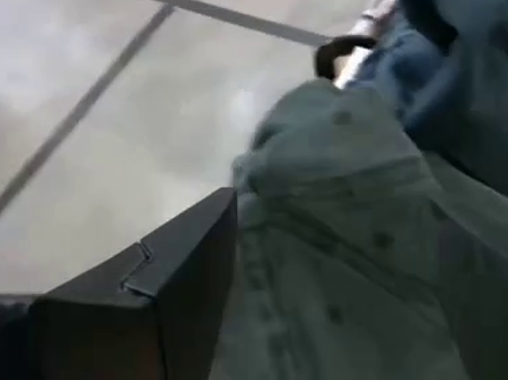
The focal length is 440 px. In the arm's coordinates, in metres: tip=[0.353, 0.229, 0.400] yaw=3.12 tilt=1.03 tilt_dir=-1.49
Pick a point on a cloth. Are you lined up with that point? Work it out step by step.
Cloth: pixel (495, 109)
Going straight down, the gripper lands at: (355, 329)
Offset right in the image ≈ 0.090 m
Offset up in the image ≈ 0.114 m
Image right, in the arm's axes = (cos(yaw), sin(yaw)) = (cos(3.12), sin(3.12)) = (-1.000, 0.022)
Image up, in the arm's axes = (-sin(yaw), cos(yaw)) = (-0.022, -1.000)
Move = offset right × image right + offset up × image up = 0.090 × (-1.000, 0.022) + 0.114 × (-0.022, -1.000) = (-0.093, -0.112) m
Goal = tip + move = (0.353, 0.229) + (-0.093, -0.112) = (0.260, 0.117) m
Distance to move = √((-0.093)² + (-0.112)²) = 0.146 m
Lined up (within 0.02 m)? 0.146 ≥ 0.02, so no
